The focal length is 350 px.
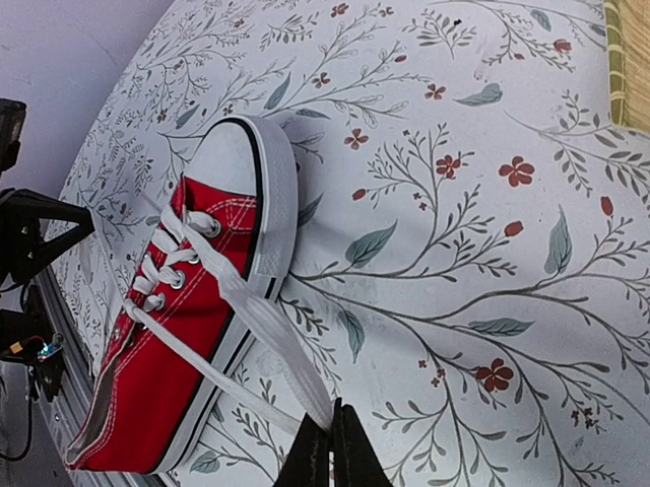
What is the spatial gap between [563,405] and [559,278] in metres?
0.06

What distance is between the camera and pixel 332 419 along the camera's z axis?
0.274 feet

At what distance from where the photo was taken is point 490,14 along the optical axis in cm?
17.6

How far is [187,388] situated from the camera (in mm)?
166

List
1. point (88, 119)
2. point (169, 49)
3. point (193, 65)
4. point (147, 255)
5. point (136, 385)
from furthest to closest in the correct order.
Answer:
point (88, 119)
point (169, 49)
point (193, 65)
point (147, 255)
point (136, 385)

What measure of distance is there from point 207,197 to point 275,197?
0.04 meters

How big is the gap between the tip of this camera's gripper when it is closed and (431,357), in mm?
71

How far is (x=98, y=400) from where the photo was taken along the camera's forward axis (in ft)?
0.54

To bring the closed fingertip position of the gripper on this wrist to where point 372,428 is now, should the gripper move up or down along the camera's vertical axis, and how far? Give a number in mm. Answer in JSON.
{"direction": "down", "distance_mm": 38}

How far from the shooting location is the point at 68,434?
0.28 metres

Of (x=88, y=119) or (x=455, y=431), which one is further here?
(x=88, y=119)

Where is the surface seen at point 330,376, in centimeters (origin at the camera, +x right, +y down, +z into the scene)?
(0.2, 6.9, 16.7)

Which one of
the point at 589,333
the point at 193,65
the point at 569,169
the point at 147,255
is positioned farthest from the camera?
the point at 193,65

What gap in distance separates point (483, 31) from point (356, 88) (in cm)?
9.3

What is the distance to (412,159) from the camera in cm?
17.7

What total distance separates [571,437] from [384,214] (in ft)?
0.47

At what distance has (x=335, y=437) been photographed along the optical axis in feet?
0.25

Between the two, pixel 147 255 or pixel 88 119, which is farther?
pixel 88 119

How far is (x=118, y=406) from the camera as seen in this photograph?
154 mm

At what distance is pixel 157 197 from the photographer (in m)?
0.28

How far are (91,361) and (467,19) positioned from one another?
433 mm

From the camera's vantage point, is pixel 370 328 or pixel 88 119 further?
pixel 88 119

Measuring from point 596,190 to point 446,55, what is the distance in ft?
0.39

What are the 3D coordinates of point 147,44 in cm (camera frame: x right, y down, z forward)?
(-27.8, -30.8, 43.0)

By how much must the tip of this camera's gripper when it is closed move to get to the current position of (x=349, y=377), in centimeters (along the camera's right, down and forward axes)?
(1.0, 1.5, 6.9)

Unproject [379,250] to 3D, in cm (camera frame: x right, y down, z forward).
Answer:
(2.7, 0.4, 17.3)

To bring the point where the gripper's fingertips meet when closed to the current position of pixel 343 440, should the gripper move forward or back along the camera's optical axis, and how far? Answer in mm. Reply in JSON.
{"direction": "back", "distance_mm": 21}
